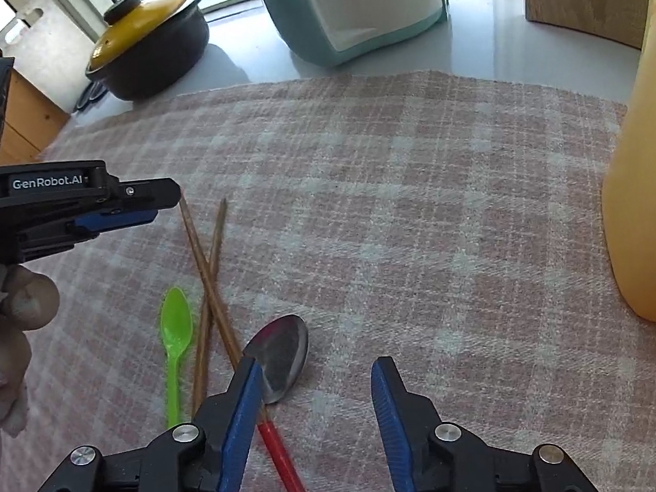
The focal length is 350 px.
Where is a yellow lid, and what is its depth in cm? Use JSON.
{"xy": [137, 24], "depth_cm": 27.6}
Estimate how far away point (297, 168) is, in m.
0.22
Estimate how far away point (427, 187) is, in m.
0.18
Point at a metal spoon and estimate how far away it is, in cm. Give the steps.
Location: (280, 355)
Edges: (268, 324), (293, 384)
Apparent span = sqrt((293 - 268)^2 + (384 - 324)^2) = 65 px
True span: about 3.2 cm
Depth = focal length * true span / apparent span = 350 * 3.2 / 65 = 17.2 cm
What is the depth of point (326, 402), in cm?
15.8
